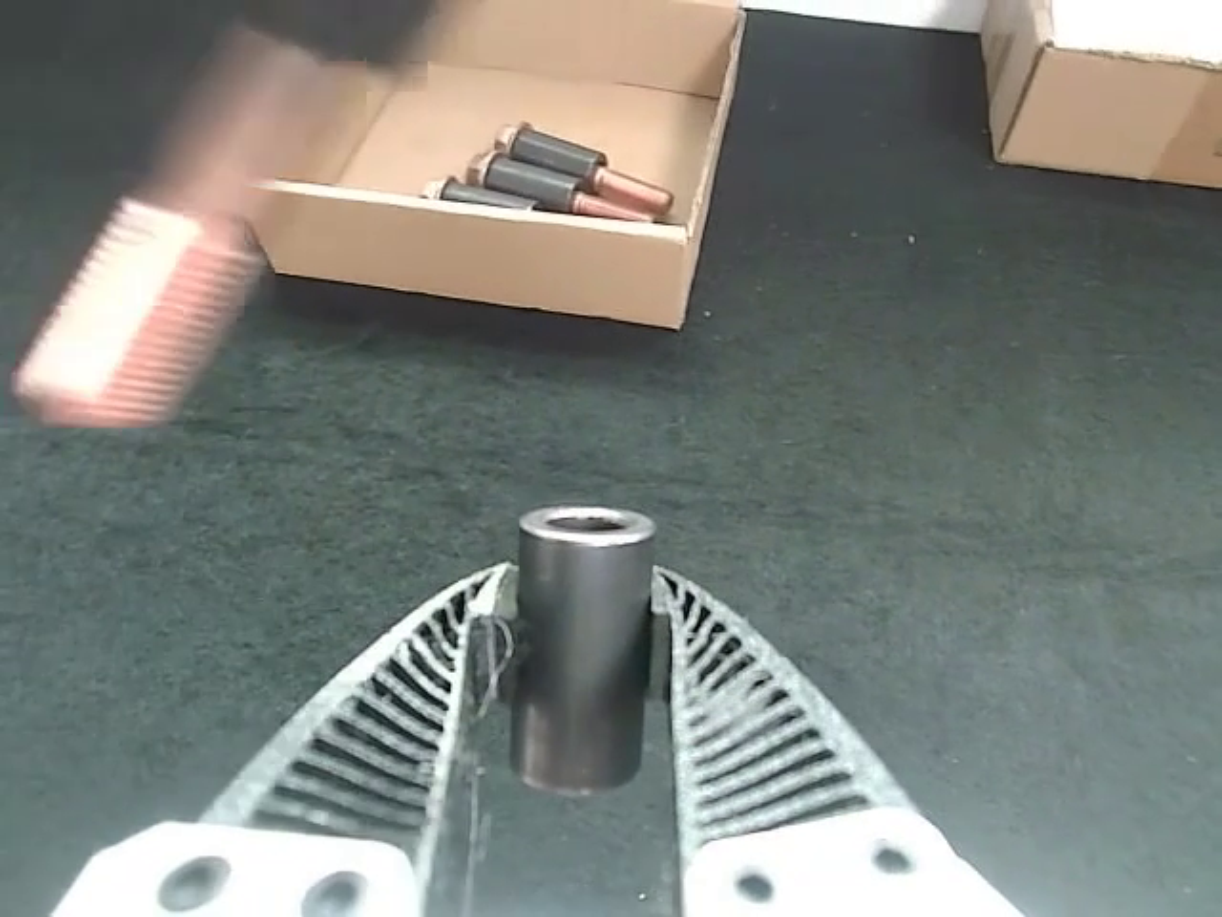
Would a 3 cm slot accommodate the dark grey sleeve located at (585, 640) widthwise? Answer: Yes.
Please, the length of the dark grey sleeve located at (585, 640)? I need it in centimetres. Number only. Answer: 4.2
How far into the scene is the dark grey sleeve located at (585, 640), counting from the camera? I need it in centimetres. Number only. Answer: 12.0
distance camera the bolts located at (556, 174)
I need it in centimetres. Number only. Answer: 33.7
